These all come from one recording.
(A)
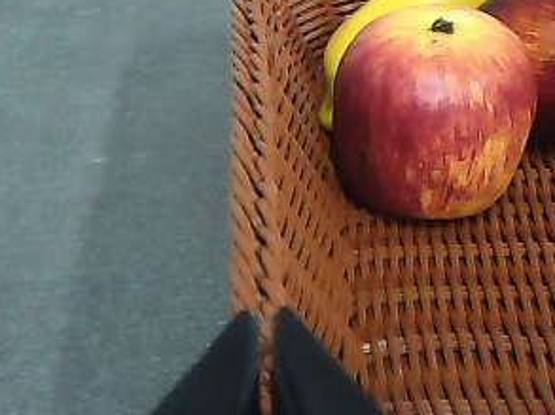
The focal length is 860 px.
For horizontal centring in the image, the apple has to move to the left.
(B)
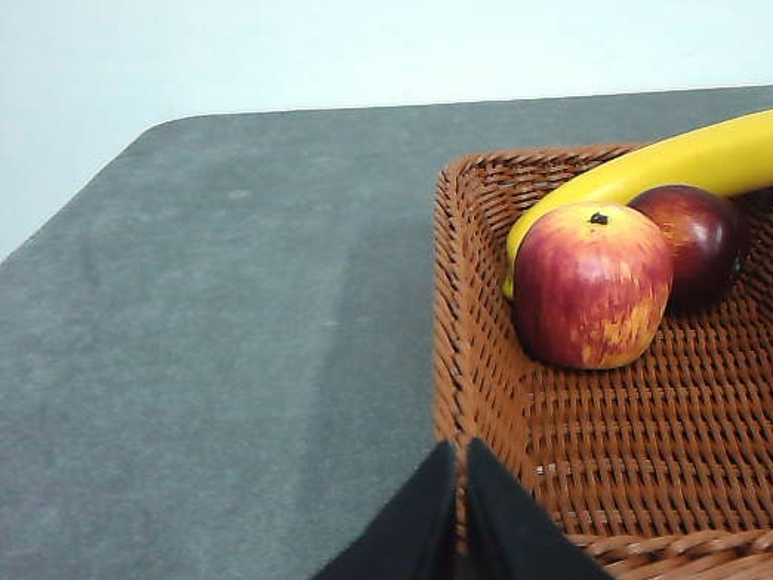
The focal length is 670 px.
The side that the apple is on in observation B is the right.
